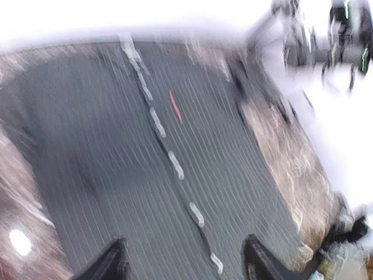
Looking at the image, how far left or right of the fingertips is the shirt at 128,175?
Answer:
Left 8.3 centimetres
If we only count the gripper's forward direction, how far is the shirt at 128,175 from the fingertips?
Answer:
18.2 centimetres
